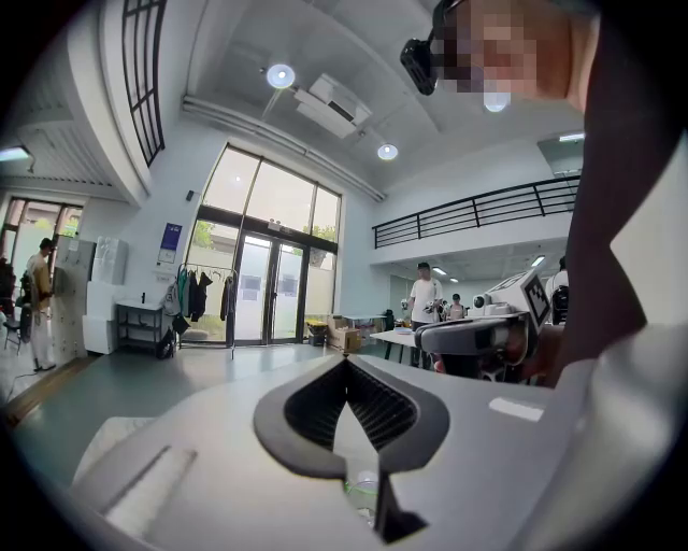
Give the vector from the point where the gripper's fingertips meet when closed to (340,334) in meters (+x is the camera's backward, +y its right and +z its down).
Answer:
(-3.298, -0.085, 1.229)

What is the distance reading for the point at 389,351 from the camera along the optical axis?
1783mm

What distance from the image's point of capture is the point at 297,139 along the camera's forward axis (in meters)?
3.03

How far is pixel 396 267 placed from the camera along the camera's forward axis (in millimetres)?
5657

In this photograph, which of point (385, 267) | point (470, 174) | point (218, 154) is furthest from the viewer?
point (385, 267)

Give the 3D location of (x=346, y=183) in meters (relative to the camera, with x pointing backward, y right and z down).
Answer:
(-4.557, 0.088, -2.782)

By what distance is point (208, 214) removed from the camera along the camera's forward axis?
2.46 meters

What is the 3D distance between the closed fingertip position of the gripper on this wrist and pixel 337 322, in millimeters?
3669

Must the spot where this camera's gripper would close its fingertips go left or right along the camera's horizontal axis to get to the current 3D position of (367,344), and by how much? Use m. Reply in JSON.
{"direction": "right", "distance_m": 0.571}

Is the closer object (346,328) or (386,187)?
(346,328)

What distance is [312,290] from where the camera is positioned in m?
3.97

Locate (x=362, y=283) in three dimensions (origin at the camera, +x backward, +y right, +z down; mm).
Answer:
(-4719, 555, 249)

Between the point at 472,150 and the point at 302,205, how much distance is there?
4738 millimetres

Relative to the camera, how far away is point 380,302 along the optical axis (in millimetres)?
5150

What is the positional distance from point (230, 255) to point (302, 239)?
166.2 cm

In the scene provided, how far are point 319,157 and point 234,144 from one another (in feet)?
6.76

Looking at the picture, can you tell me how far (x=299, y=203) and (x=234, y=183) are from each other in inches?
62.72

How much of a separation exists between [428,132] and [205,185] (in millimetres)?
5595

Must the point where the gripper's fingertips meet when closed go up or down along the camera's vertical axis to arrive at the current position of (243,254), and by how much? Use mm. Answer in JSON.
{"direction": "up", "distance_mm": 468}

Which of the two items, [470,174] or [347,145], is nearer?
[470,174]

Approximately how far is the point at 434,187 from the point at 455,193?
62.6 centimetres

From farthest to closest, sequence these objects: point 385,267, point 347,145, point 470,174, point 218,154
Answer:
point 385,267
point 347,145
point 470,174
point 218,154

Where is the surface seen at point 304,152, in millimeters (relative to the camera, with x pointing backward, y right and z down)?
(-3347, -946, -2983)

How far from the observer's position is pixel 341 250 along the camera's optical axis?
14.427ft

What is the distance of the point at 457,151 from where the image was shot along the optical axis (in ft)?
10.54

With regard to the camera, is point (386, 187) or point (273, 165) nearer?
point (273, 165)

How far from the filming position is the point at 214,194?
8.352ft
